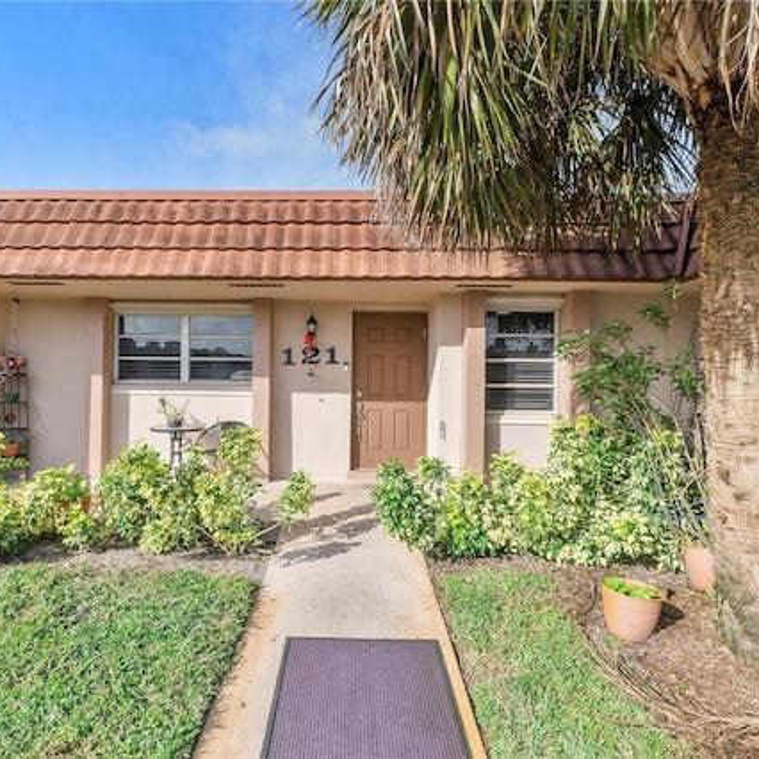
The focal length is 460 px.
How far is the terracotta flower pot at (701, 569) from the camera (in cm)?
371.3
